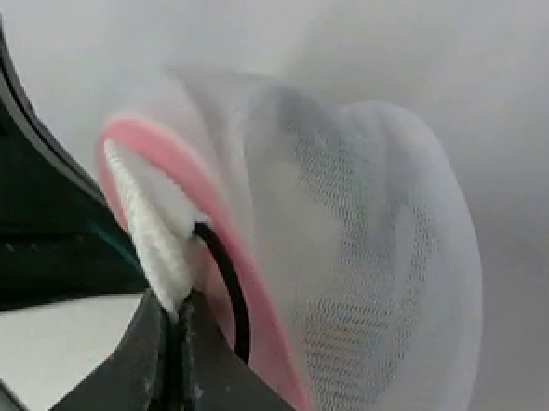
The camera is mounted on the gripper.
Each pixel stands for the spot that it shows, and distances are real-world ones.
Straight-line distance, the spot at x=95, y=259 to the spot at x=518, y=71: 206 millimetres.
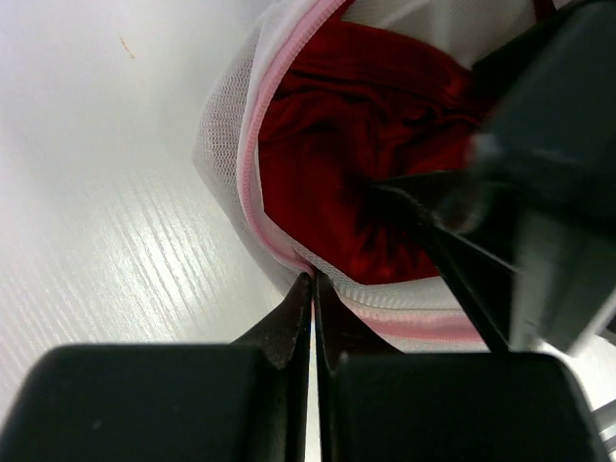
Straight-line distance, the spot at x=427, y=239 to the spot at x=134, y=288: 144 millimetres.
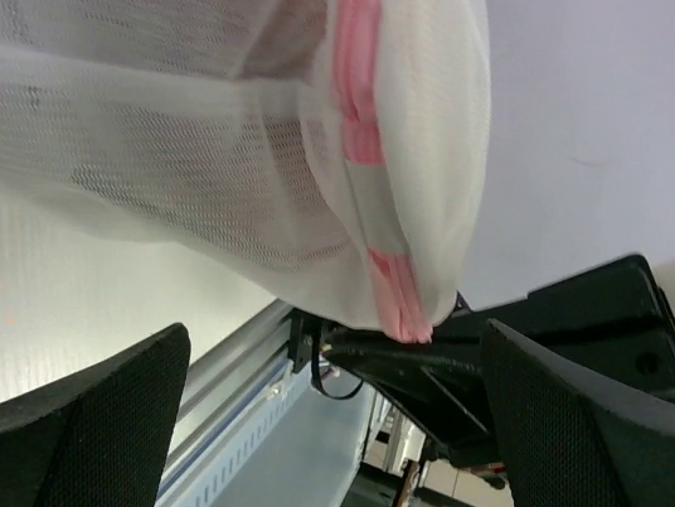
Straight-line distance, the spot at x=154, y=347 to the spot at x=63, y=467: 42 millimetres.
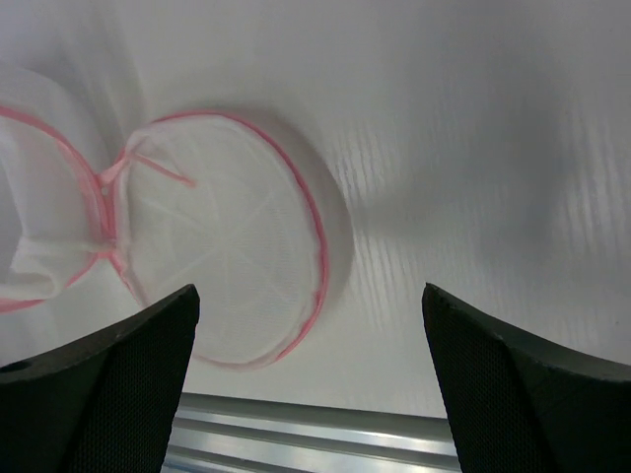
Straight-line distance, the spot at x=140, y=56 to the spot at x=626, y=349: 291 millimetres.
